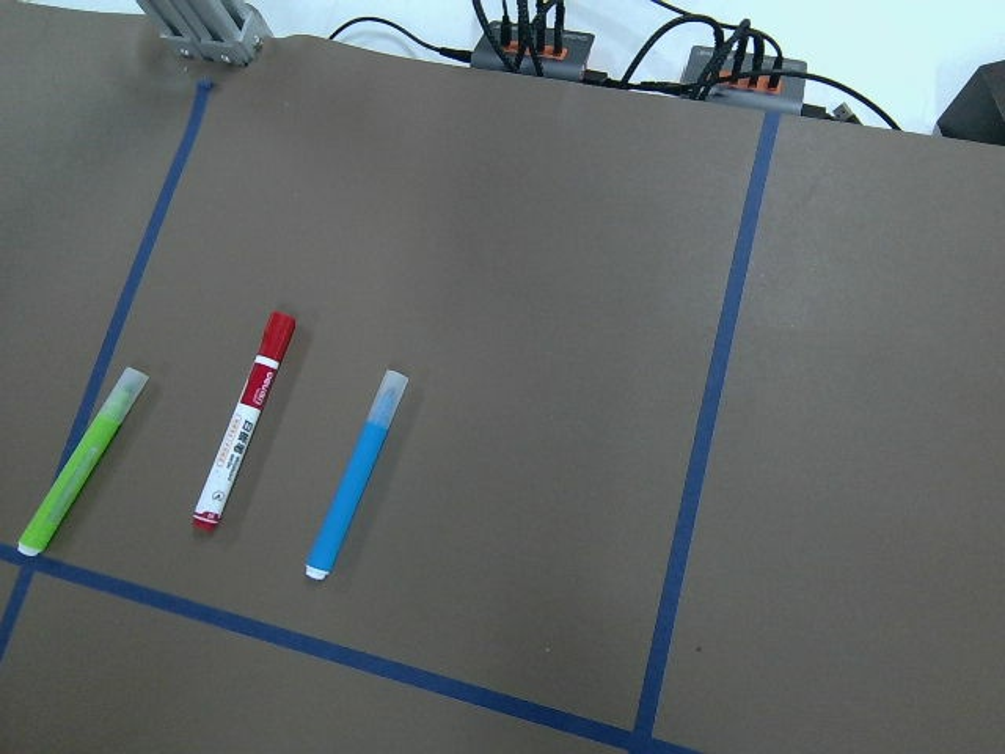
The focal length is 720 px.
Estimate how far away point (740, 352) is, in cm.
44.5
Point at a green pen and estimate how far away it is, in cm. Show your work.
Location: (47, 519)
Edges: (25, 553), (137, 371)
Apparent span = √((137 - 25)² + (553 - 371)²) = 214 px
Actual span ≈ 13.2 cm
Depth = focal length × actual span / apparent span = 720 × 13.2 / 214 = 44.4 cm
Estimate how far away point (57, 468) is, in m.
0.48
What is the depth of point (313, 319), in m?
0.48
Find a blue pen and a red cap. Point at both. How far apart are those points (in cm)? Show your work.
Blue pen: at (333, 533), depth ≈ 43.7 cm
Red cap: at (280, 325), depth ≈ 47.4 cm
Gap in the image plane ≈ 13.5 cm
Depth gap = 47.4 - 43.7 = 3.7 cm
Straight-line distance = √(gap in the image plane² + depth gap²) = √(13.5² + 3.7²) = 14.0 cm
